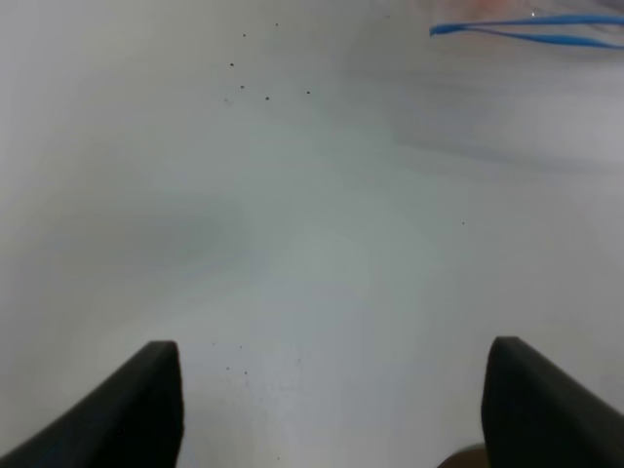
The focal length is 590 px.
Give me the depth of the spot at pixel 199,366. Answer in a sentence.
The picture puts the spot at pixel 199,366 at a depth of 0.342 m.

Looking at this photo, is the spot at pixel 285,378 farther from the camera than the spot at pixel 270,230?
No.

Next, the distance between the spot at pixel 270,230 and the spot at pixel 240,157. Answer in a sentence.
Between the spot at pixel 270,230 and the spot at pixel 240,157, the distance is 0.071 m.

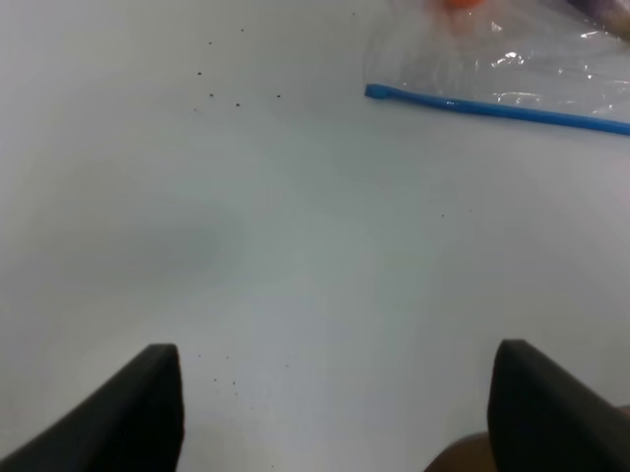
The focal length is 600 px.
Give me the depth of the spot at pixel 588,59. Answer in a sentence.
The picture puts the spot at pixel 588,59 at a depth of 0.491 m.

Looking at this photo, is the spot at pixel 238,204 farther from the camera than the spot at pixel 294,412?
Yes.

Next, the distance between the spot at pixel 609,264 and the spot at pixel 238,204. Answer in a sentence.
Between the spot at pixel 609,264 and the spot at pixel 238,204, the distance is 0.248 m.

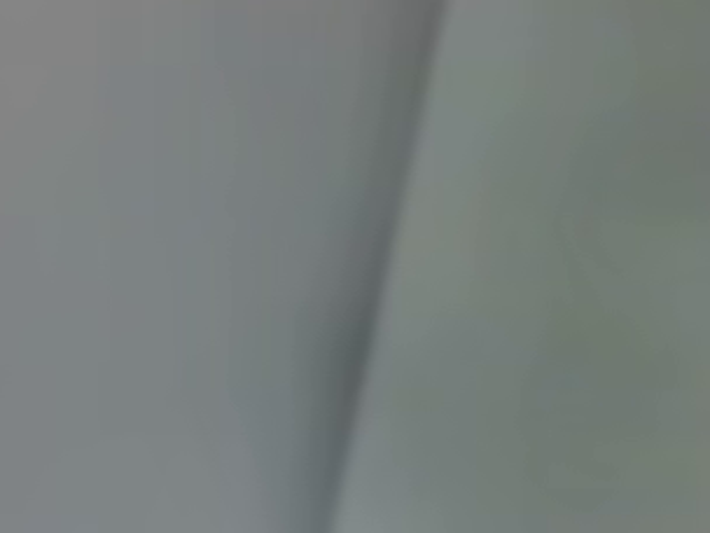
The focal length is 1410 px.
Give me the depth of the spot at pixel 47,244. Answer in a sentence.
The picture puts the spot at pixel 47,244 at a depth of 0.615 m.

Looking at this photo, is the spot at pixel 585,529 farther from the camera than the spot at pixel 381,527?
No.

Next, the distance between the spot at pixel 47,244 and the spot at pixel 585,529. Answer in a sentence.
Between the spot at pixel 47,244 and the spot at pixel 585,529, the distance is 0.257 m.

